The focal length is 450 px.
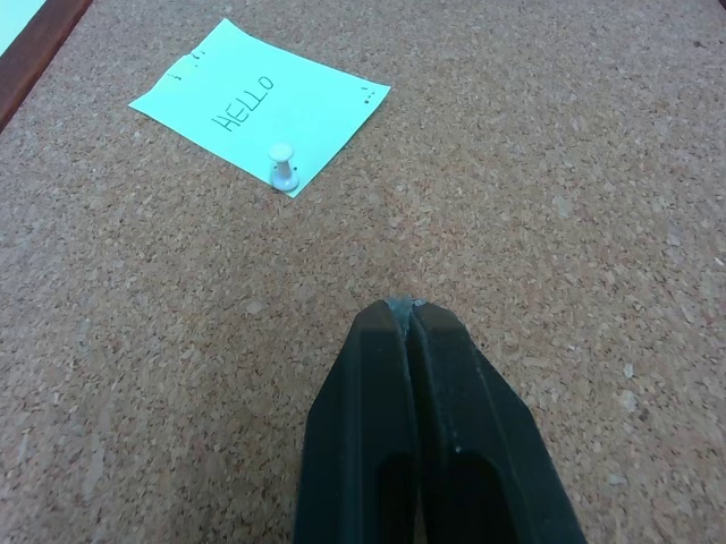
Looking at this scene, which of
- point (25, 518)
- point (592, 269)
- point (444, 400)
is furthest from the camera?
point (592, 269)

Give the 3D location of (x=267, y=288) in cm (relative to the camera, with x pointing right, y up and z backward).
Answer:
(-2.5, -0.4, -11.4)

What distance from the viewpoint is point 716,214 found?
121 mm

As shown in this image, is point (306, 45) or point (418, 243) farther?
point (306, 45)

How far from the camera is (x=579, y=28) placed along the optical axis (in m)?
0.169

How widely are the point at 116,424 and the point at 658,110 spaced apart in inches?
7.08

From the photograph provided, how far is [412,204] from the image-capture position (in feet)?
0.415

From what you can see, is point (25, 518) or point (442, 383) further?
point (25, 518)

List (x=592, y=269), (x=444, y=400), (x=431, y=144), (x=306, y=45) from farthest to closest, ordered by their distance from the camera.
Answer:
(x=306, y=45)
(x=431, y=144)
(x=592, y=269)
(x=444, y=400)

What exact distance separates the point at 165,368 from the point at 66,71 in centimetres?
13.4

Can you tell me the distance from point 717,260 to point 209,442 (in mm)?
132

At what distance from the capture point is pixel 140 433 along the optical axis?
96 millimetres

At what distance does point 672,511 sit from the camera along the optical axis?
0.085 meters

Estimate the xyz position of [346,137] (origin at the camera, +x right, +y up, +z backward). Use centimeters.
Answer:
(-0.5, 4.3, -14.1)

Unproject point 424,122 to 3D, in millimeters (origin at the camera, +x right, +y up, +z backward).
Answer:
(20, 49, -144)

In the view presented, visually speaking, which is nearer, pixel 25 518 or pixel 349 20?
pixel 25 518

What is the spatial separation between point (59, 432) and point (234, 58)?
0.136 m

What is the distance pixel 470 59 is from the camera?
16.1 centimetres

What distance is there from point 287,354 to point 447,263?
4.6 cm

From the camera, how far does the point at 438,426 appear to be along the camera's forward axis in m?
0.062

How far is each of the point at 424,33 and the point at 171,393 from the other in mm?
155

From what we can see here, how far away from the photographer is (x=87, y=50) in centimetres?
17.3

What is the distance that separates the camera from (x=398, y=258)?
0.117m
